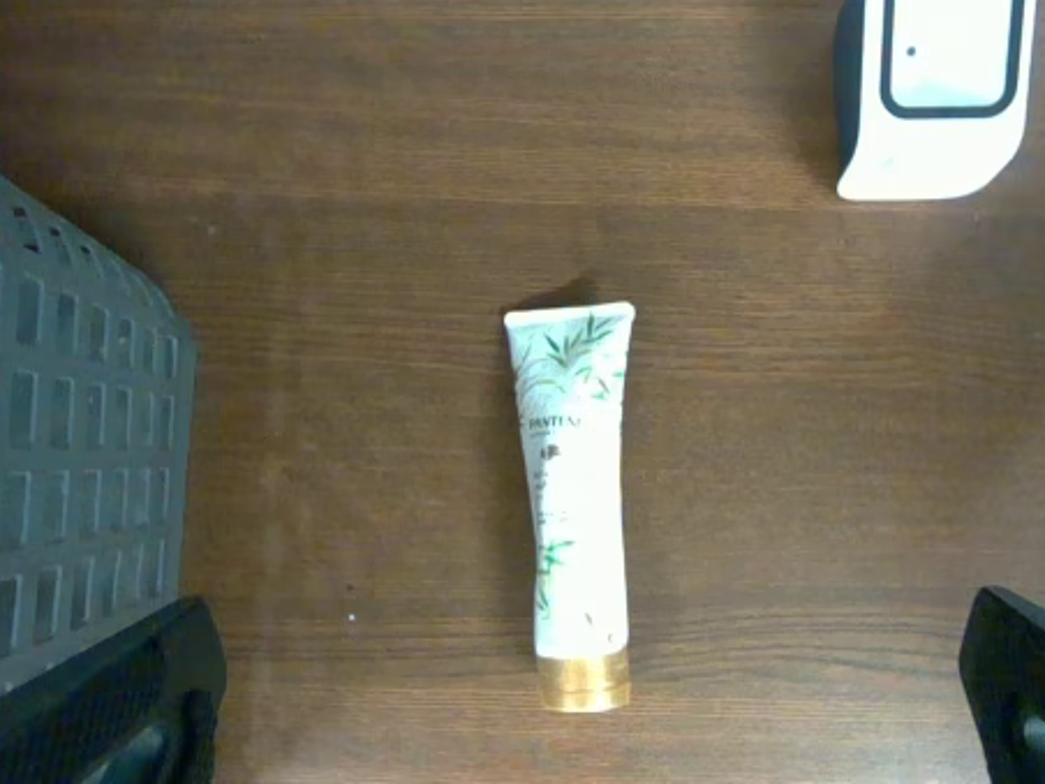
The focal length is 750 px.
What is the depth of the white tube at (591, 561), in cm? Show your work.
True size ≈ 21.0 cm
Opposite edges: (569, 310), (605, 708)
Apparent size = √((605 - 569)² + (708 - 310)²) = 400 px
Distance = focal length · true size / apparent size = 750 · 21.0 / 400 = 39.4 cm
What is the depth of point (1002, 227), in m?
0.456
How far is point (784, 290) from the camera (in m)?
0.448
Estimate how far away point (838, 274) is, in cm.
45.0
